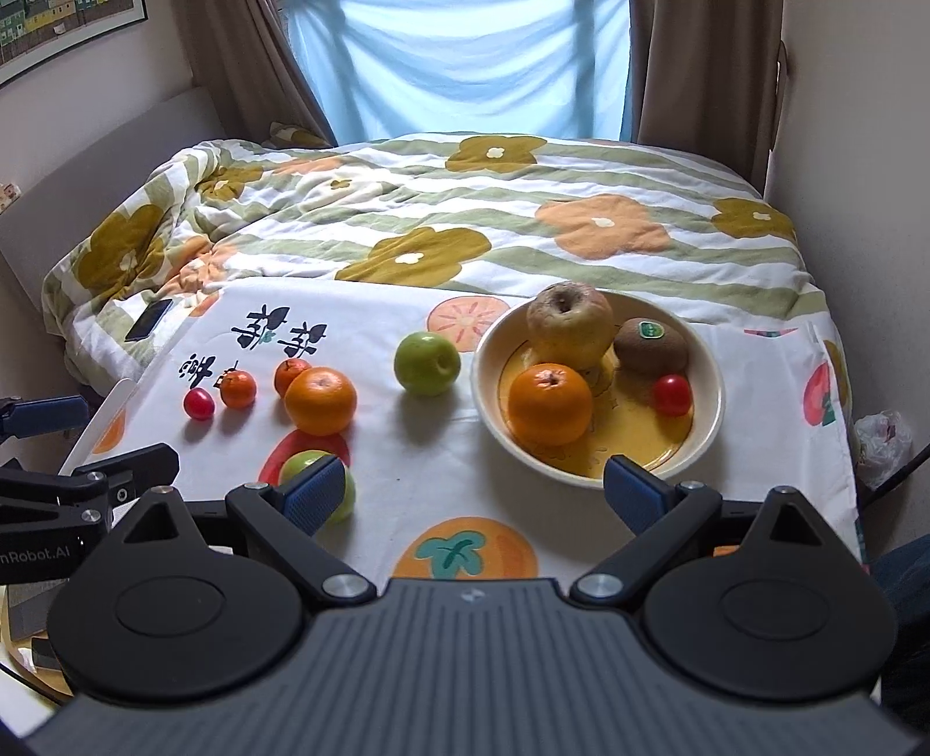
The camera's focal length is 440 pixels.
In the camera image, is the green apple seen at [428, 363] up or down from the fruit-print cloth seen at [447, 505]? Up.
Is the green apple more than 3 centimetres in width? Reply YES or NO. YES.
